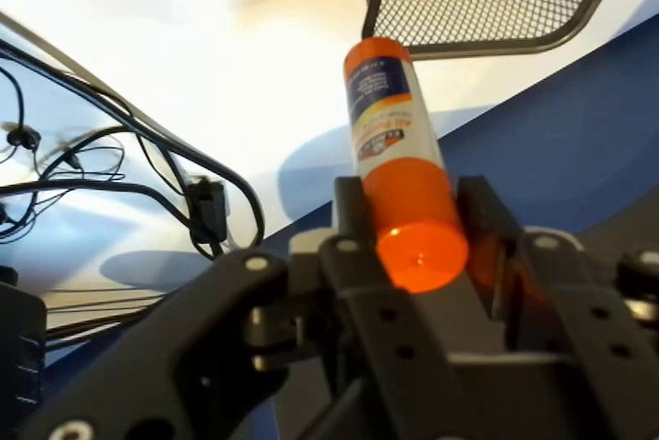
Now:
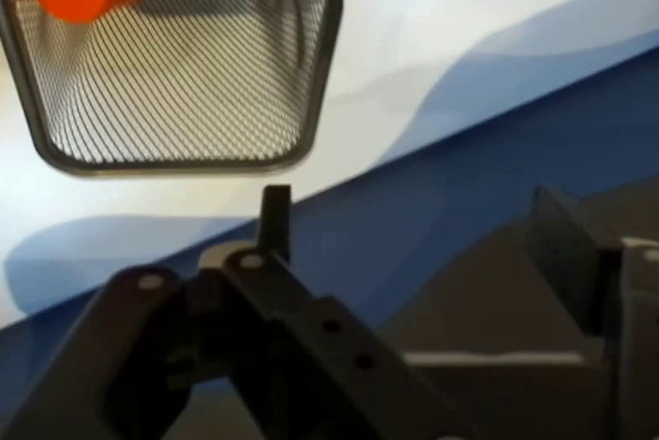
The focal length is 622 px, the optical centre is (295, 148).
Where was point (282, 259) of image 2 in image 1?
on the gripper
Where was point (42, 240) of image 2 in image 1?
[308, 150]
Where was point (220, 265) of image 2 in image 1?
on the gripper
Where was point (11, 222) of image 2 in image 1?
[284, 137]
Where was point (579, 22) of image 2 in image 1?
out of view
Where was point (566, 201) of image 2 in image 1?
on the gripper
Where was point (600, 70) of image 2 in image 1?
out of view
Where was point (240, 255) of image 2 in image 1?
on the gripper
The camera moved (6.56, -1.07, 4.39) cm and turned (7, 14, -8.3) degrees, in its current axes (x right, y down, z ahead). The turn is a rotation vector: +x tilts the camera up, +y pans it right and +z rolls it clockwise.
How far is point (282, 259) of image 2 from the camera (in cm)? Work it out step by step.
Same point in image 1: it moves with the camera, so can't triangulate
Depth ≈ 12.5 cm
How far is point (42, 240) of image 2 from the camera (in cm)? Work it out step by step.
Same point in image 1: (308, 150)
Lens distortion: small
With the camera's turn undone = (308, 150) rotated by (-7, -14, 8.3) degrees = (147, 218)
Parallax in x = 147 - 42 = 105 px
Pixels from centre = 147 - 295 = -148 px
Depth = (focal length * move right - pixels from centre * move ahead) / parallax = (622 * 6.56 - (-148) * 4.39) / 105 = (4080.32 - (-649.72)) / 105 = 4730.04 / 105 = 45.0 cm
